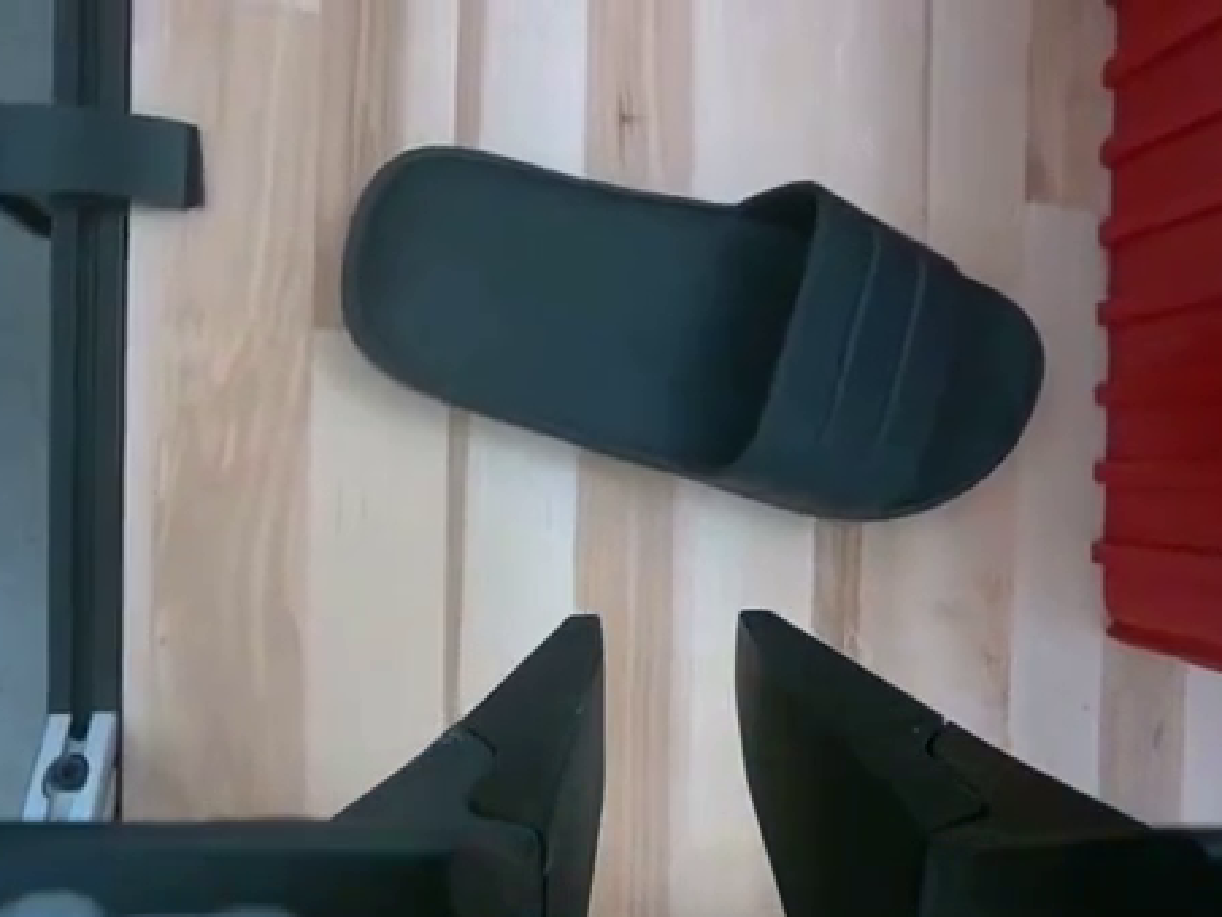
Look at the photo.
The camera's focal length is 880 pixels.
**Question:** Guess the length of the black slide at (744, 342). Answer in metres. No need to be exact. Digits only.
**Answer:** 0.24

**Question:** Hey, how wide's the black slide at (744, 342) in metres? No need to be exact. Digits only.
**Answer:** 0.09

**Question:** Estimate depth: the black slide at (744, 342). Answer in metres. No need to be exact. Digits only.
**Answer:** 0.27

